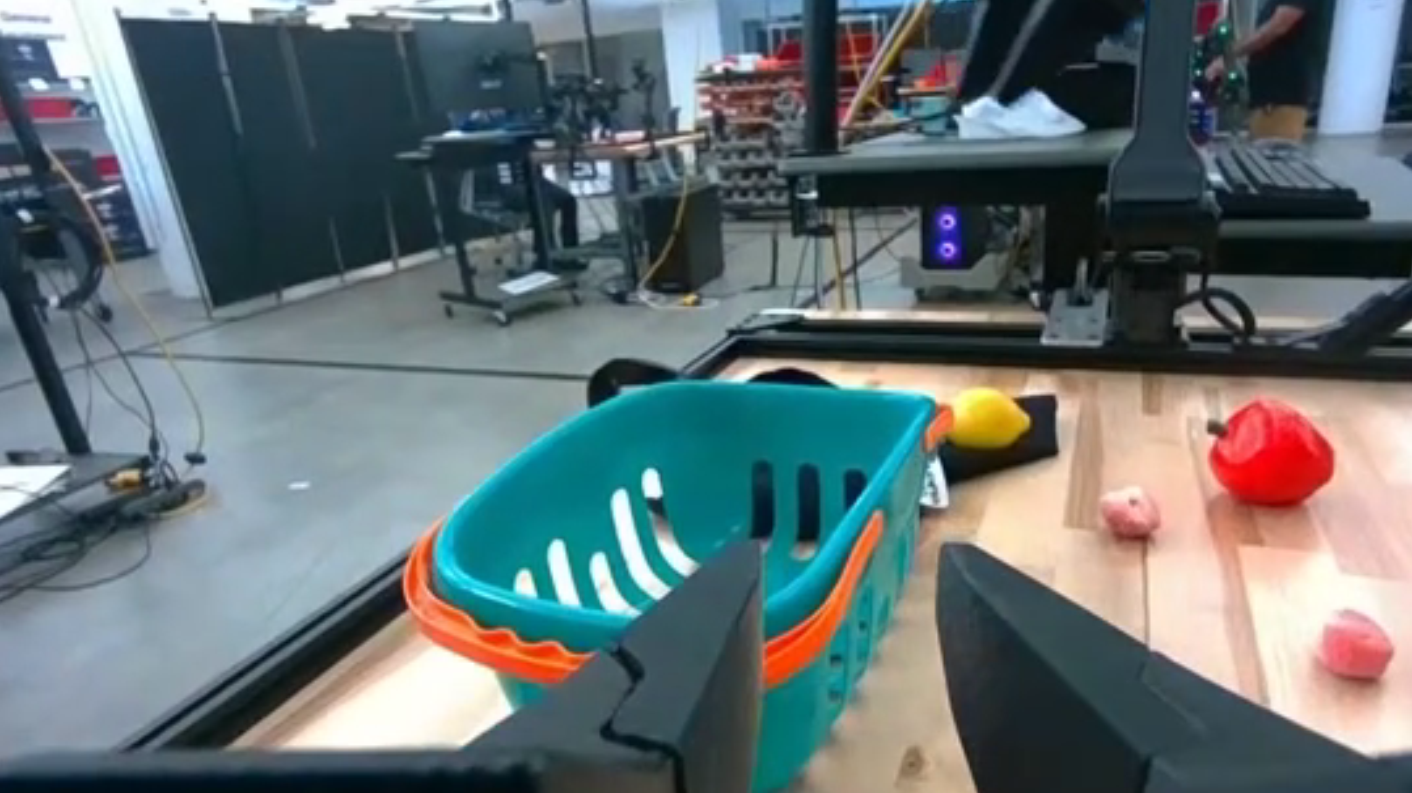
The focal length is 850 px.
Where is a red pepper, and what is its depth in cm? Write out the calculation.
Pixel: (1271, 451)
Edge pixels: (1270, 401), (1270, 503)
Apparent size = 503 - 401 = 102 px
Real size ≈ 5.8 cm
Depth = focal length · real size / apparent size = 850 · 5.8 / 102 = 48.3 cm
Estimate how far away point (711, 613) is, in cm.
8.3
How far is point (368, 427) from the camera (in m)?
3.32
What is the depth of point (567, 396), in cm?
342.4
